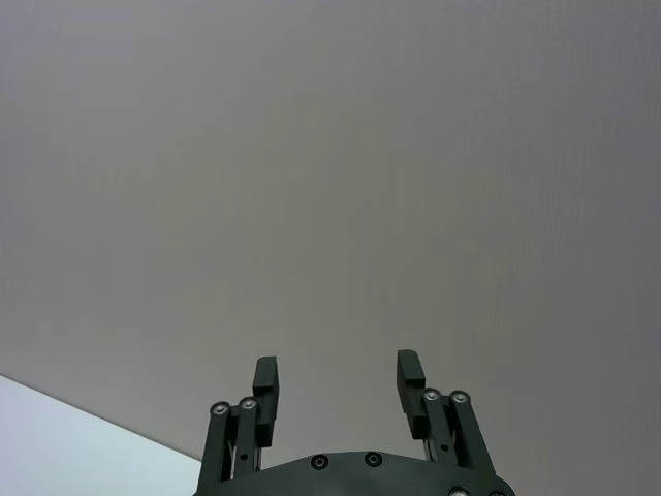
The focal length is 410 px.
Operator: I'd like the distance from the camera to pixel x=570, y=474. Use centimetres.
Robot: 26.0
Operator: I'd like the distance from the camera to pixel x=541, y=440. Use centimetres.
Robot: 26.3
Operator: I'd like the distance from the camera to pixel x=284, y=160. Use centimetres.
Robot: 30.2
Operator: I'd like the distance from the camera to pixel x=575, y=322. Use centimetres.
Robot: 23.7
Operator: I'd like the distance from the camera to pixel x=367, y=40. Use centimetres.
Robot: 25.3
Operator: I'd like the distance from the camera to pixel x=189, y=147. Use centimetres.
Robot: 34.0
